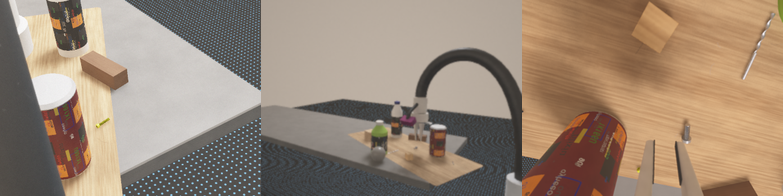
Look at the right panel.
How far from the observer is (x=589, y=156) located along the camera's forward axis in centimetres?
11.5

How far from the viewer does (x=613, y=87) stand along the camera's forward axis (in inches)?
6.17

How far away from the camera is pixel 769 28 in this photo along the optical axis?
0.427 ft

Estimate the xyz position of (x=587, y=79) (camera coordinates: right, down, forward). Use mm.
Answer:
(-66, -18, 154)

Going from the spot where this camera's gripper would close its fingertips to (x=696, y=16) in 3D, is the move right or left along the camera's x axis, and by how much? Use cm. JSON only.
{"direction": "right", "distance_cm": 2.7}

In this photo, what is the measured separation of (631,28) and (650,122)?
0.099 m

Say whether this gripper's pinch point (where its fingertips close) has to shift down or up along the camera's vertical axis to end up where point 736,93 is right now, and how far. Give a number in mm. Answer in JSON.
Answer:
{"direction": "up", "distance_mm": 39}

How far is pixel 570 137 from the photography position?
12.6 cm

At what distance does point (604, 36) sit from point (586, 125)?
82 mm

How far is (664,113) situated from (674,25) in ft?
0.298

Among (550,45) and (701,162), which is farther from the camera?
(701,162)

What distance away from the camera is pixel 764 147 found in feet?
0.615

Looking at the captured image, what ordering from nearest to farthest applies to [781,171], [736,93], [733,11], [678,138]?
[733,11] → [736,93] → [678,138] → [781,171]

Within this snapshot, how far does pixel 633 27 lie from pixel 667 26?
3.7 centimetres

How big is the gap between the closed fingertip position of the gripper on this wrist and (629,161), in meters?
0.106

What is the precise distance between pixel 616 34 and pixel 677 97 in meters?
0.084

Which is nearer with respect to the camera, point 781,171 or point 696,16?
point 696,16

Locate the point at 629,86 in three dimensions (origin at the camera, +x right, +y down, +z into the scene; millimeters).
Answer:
(-23, -11, 156)

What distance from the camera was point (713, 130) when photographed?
178mm

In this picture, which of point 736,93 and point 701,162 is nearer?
point 736,93

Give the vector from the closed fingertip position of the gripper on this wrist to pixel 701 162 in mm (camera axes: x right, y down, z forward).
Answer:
(54, 50, 83)

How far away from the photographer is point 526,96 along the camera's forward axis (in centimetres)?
16.3

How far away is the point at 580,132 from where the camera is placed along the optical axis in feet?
0.432

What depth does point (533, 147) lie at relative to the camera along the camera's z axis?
0.195 metres

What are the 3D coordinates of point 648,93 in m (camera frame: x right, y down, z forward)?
(-0.004, -0.005, 0.159)

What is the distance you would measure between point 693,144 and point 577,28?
0.173 metres

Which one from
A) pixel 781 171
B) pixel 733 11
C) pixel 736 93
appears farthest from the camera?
pixel 781 171
